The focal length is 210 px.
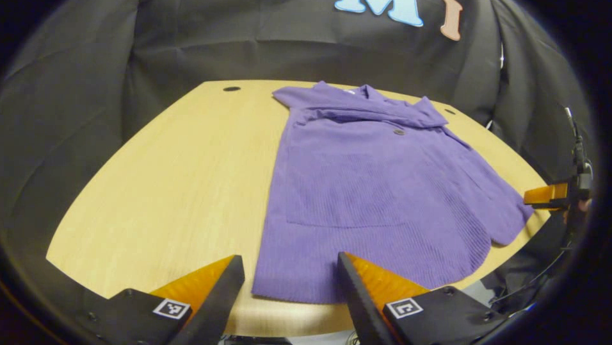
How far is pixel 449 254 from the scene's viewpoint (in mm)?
161

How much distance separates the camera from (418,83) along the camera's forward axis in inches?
29.82

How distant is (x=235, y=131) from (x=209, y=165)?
0.115 m

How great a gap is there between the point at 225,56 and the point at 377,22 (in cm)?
63.7

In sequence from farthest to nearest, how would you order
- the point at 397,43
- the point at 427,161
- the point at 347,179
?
the point at 397,43, the point at 427,161, the point at 347,179

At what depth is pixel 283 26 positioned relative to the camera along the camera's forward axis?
58.4cm

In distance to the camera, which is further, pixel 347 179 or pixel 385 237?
pixel 347 179

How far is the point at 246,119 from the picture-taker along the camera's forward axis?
0.391m

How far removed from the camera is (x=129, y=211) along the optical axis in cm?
17.0

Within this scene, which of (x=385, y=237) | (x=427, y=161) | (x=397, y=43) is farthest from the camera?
(x=397, y=43)

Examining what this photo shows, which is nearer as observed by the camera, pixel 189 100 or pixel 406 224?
pixel 406 224

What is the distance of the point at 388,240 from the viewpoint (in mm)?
183

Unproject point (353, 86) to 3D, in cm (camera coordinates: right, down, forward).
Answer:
(19.9, -39.8, 75.7)

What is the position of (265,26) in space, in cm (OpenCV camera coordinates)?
(-14.0, -62.9, 58.1)

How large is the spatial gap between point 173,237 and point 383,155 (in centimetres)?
31.3

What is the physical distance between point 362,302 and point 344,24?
0.872 meters

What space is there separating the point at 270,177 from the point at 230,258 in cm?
13.8

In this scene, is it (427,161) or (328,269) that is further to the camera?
(427,161)

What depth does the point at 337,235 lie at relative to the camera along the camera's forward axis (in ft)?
0.614

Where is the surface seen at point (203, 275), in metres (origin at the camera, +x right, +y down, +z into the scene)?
(-0.063, 0.075, 0.102)

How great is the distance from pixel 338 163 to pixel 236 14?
78.9 cm

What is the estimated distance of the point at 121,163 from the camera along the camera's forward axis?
235 millimetres

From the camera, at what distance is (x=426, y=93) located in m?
0.797
